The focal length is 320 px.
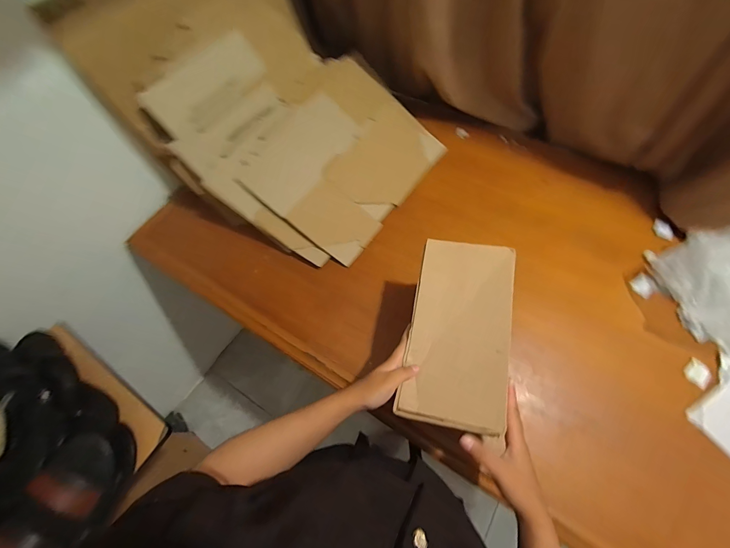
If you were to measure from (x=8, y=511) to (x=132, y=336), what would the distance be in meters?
0.638

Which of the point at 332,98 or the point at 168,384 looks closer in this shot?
the point at 332,98

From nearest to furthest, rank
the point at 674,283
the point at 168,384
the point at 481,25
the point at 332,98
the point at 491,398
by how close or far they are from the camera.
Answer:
the point at 491,398 → the point at 674,283 → the point at 481,25 → the point at 332,98 → the point at 168,384

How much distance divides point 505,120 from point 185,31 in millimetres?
757

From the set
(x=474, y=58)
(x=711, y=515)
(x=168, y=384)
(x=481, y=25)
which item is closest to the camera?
(x=711, y=515)

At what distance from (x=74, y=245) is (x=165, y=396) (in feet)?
2.324

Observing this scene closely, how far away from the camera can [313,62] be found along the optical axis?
0.789m

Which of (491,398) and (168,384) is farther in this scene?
(168,384)

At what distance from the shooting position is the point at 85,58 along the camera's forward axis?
1.882 ft

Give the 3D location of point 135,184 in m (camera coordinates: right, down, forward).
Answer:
(-0.570, -0.222, 0.800)

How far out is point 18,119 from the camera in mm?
518

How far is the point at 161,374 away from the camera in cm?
118.3

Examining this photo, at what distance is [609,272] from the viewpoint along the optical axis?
651 millimetres

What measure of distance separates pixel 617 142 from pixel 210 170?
877 millimetres

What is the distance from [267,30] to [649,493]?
112.1 centimetres

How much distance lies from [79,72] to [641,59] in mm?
994

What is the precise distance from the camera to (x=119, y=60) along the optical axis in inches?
24.05

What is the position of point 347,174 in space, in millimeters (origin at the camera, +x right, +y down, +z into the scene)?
(-41, -232, 750)

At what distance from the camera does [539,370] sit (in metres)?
0.574

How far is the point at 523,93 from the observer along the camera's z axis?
74.7 centimetres

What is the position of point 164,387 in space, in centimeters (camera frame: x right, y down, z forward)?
(-74.9, 42.4, 120.3)

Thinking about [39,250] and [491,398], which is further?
[39,250]

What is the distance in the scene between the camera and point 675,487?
0.485 m
